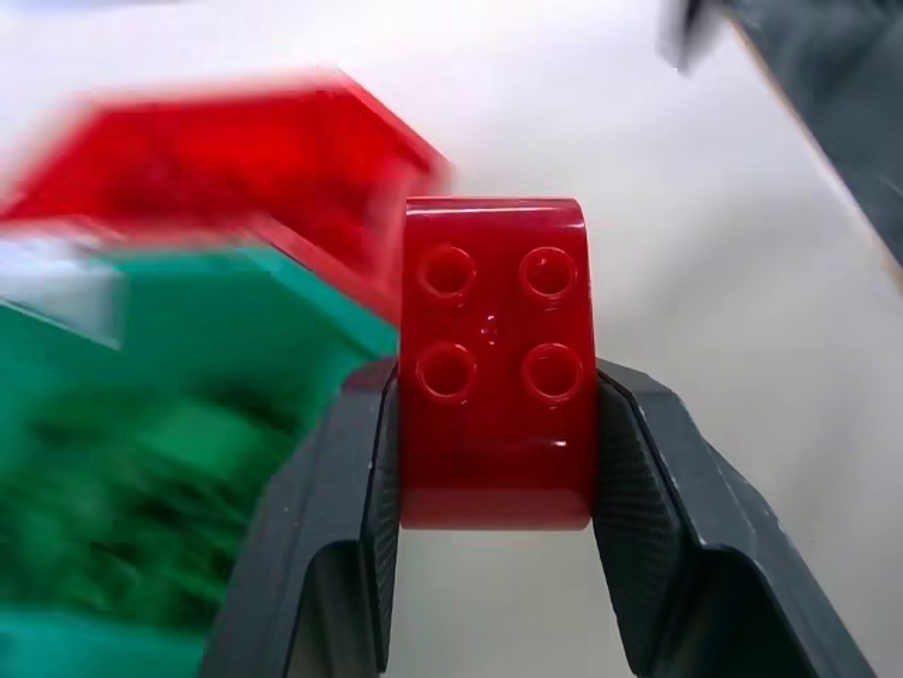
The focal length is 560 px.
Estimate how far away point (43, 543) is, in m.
0.196
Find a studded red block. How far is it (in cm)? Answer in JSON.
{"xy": [497, 363], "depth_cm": 8.4}
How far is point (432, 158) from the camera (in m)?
0.269
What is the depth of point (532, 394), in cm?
8.2
